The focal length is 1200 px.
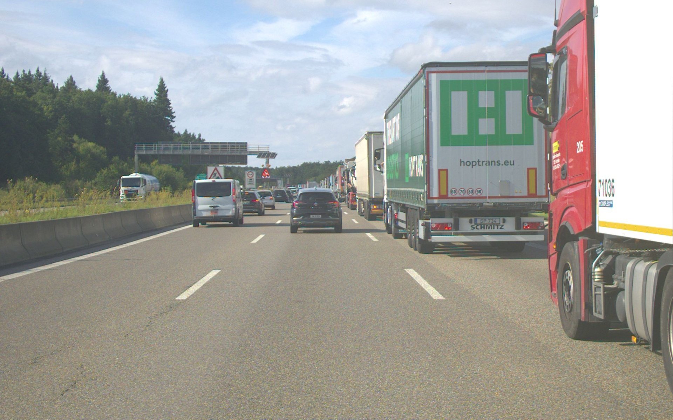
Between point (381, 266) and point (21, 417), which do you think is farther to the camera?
point (381, 266)

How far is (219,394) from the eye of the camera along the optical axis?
8.90 metres

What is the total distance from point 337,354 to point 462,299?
5620 mm

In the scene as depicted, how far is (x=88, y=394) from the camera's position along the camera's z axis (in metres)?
8.94

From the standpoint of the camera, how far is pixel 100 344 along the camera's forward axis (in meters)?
11.8

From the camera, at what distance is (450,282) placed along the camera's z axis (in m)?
19.0

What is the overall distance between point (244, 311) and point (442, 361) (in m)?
4.52

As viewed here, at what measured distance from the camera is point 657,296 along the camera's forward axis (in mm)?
9292

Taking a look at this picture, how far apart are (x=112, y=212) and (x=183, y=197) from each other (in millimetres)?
20765

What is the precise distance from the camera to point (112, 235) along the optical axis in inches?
1446

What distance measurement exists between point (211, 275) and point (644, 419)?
13.6 m

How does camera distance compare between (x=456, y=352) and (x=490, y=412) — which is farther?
(x=456, y=352)

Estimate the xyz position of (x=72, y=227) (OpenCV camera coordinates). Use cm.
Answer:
(-696, 57, 3190)

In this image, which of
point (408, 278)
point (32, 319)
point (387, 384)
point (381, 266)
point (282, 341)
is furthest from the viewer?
point (381, 266)

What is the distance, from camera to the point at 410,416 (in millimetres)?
8109

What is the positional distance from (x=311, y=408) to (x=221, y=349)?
327 centimetres

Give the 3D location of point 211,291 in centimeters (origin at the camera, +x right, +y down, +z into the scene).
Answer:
(-180, 126, 1772)

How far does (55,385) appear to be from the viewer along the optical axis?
931cm

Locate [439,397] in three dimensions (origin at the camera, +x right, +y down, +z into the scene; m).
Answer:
(0.79, 1.43, 9.02)

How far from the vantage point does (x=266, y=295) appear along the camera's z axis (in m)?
17.2

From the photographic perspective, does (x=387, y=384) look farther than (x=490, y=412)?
Yes

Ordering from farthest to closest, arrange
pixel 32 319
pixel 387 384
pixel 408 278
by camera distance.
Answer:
pixel 408 278 → pixel 32 319 → pixel 387 384

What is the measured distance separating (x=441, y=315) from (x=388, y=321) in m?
0.91
